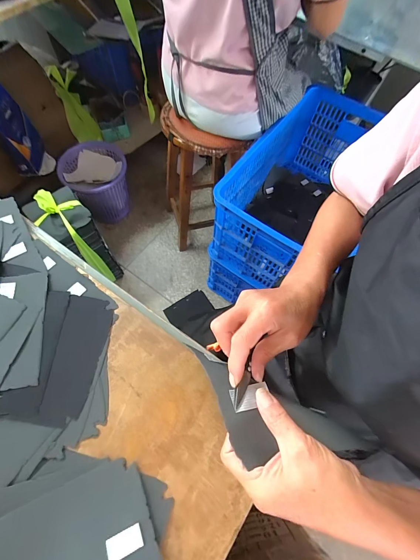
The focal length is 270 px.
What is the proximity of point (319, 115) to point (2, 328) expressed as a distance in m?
1.07

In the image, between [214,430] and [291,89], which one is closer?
[214,430]

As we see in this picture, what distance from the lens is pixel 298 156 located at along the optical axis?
109.7 centimetres

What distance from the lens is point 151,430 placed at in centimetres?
33.9

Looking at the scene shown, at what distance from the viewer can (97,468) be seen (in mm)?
318

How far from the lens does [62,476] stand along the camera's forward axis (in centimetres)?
31.2

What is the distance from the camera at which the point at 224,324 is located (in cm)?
24.1

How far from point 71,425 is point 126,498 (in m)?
0.11

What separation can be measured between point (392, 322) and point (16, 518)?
0.42 meters

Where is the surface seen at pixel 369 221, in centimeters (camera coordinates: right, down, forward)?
(14.5, -5.3, 24.5)

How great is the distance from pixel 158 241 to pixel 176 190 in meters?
0.27

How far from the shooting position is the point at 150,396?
0.35m

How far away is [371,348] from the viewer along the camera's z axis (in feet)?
0.66

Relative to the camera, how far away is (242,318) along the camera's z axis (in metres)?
0.24

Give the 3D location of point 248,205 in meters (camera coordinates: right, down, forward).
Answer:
(0.148, -0.284, 1.031)

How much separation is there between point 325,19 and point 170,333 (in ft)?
2.19

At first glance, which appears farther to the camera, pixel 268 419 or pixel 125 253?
pixel 125 253

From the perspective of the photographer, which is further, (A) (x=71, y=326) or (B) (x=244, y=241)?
(B) (x=244, y=241)

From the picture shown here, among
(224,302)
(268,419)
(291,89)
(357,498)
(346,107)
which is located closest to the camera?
(357,498)

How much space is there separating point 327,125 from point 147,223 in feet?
2.99

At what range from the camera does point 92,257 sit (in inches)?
40.67

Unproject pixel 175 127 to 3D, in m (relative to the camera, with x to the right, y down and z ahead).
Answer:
(-0.105, -0.458, 0.812)

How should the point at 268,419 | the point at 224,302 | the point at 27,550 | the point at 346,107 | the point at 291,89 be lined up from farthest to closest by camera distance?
the point at 224,302, the point at 346,107, the point at 291,89, the point at 27,550, the point at 268,419
